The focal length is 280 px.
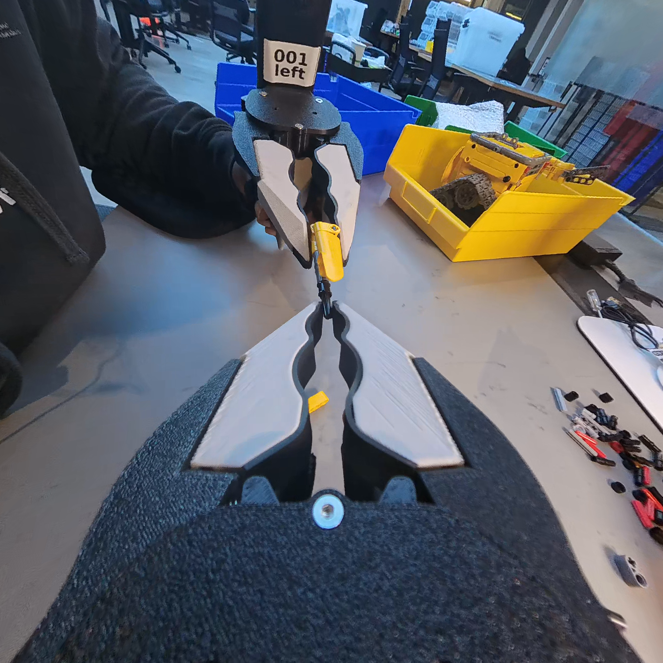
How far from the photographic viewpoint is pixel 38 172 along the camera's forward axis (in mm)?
181

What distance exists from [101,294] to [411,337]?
273 millimetres

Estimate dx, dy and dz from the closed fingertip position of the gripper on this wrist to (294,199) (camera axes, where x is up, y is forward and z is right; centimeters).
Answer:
(6.8, 2.2, -2.3)

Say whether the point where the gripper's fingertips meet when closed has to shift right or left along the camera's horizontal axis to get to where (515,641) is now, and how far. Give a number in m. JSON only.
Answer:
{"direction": "right", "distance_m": 0.025}

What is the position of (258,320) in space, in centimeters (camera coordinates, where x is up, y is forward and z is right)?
(0.9, 24.4, -6.4)

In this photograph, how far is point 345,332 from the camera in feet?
0.37

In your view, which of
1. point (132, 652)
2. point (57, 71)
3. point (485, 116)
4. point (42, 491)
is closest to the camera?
point (132, 652)

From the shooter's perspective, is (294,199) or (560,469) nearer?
(294,199)

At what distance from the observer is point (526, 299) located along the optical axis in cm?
35.9

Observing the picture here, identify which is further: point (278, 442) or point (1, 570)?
point (1, 570)

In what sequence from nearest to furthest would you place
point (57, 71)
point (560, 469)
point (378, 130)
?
point (560, 469), point (57, 71), point (378, 130)

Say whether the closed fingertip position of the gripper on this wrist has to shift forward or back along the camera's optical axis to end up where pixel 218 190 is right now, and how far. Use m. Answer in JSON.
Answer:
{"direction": "forward", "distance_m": 0.156}

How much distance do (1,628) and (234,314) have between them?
195mm

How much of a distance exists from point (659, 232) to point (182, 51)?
20.991 feet

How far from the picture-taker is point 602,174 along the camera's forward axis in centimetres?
36.7

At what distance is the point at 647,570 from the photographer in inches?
6.97

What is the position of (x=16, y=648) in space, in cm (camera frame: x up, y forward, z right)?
(-12.5, 11.0, -12.5)

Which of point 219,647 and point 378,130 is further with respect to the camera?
point 378,130

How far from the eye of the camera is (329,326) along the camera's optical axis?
25.9cm

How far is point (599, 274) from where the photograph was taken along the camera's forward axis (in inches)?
17.91

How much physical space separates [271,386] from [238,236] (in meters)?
0.28

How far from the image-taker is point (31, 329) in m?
0.19

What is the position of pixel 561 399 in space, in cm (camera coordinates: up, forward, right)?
(-6.2, 25.3, 20.9)

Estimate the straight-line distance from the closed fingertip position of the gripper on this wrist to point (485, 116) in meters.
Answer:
0.69

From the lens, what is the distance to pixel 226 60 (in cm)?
391.7

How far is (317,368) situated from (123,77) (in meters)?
0.36

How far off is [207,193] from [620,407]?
48.0cm
